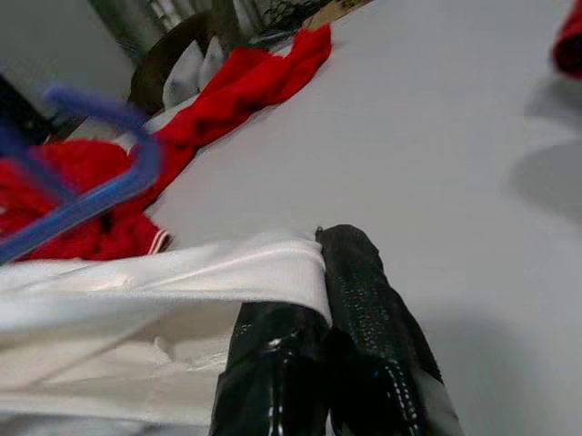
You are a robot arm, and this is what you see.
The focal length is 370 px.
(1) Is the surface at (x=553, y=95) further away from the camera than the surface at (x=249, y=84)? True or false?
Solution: false
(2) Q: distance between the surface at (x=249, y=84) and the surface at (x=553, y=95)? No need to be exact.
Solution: 337 millimeters
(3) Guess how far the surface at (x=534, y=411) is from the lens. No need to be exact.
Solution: 129 millimeters
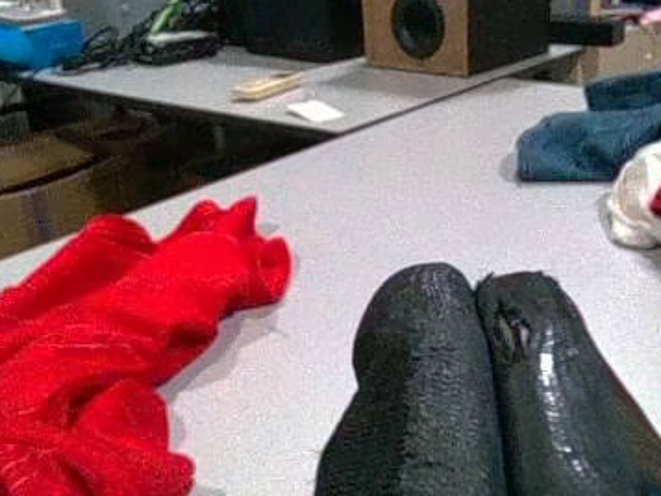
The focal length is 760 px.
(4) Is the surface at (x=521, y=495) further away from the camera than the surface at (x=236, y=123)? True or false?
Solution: false
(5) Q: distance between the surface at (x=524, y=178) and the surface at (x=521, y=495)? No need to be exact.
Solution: 720 millimeters
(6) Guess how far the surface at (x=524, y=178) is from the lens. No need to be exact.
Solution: 750 millimeters
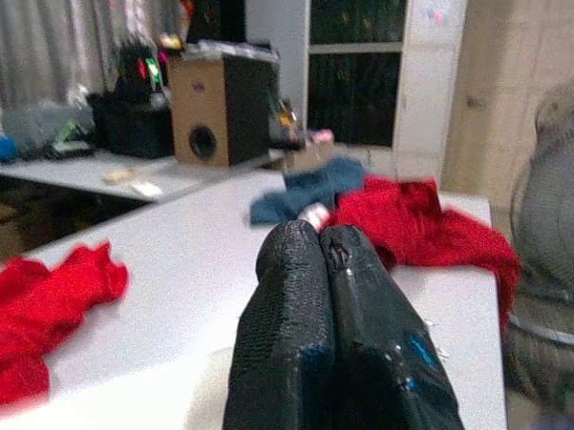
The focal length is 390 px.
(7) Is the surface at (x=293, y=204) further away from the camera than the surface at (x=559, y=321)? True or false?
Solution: false
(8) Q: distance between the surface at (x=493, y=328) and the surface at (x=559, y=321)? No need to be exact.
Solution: 636 millimeters
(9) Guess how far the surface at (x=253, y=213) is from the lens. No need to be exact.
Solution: 796 millimeters
